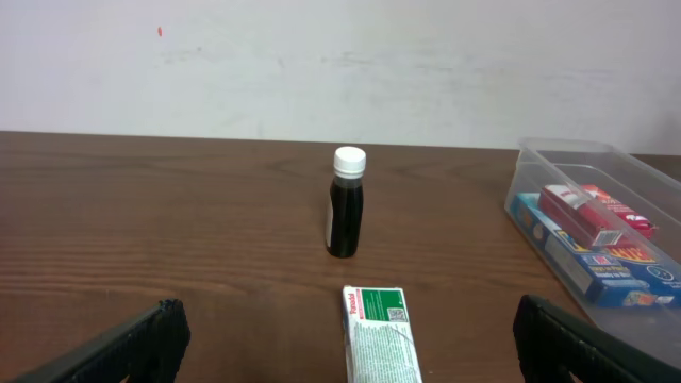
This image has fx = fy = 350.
1. How far must the jaws travel forward to reach the level of the container @ [620, 281]? No need to be exact. Reply in plain English.
Something like 17 centimetres.
2. How far sideways must you move the gripper to be aligned with the container @ [620, 281]? No need to be exact. Reply in plain English.
For the container @ [620, 281]: 25 centimetres right.
